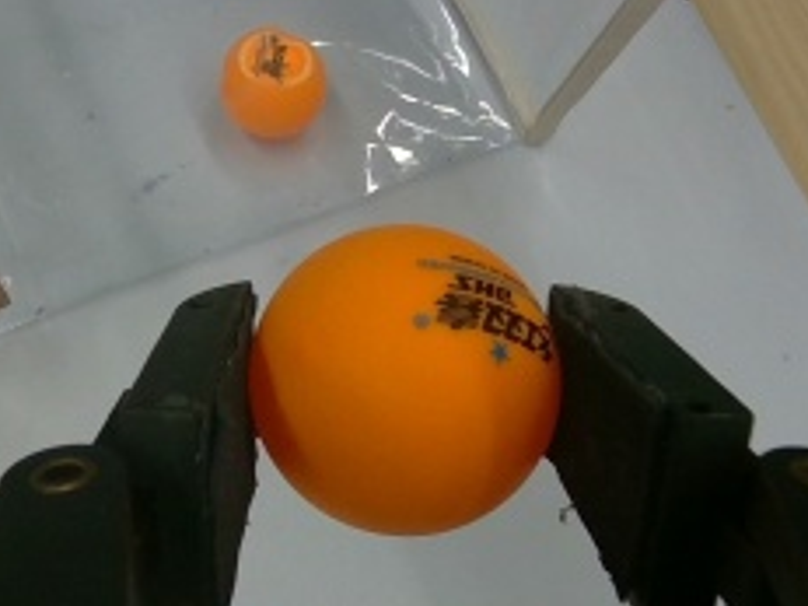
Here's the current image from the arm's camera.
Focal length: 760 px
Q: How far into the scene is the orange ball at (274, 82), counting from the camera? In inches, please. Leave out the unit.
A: 10.7
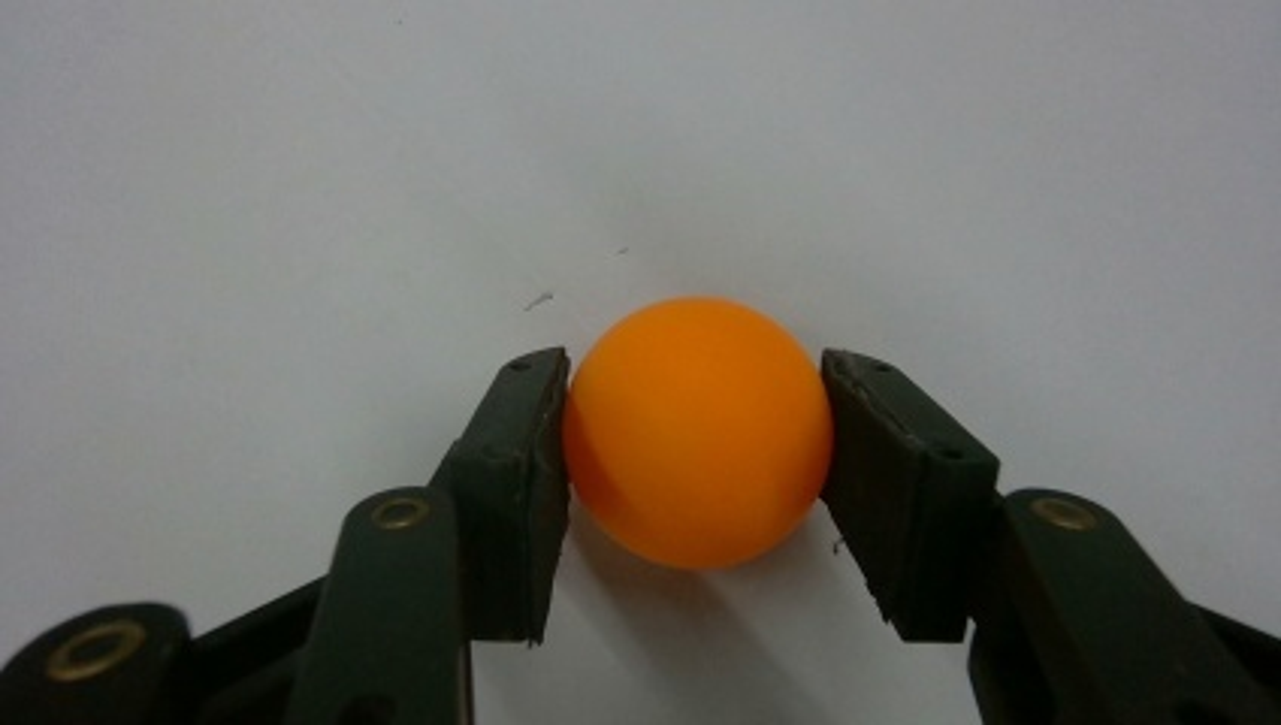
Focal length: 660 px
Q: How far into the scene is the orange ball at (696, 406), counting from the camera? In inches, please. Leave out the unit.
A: 3.0
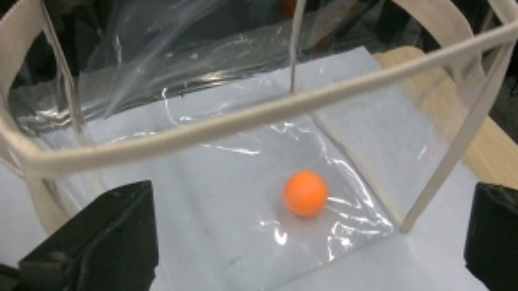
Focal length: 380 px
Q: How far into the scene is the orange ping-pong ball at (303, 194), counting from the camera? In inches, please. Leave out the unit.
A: 13.4
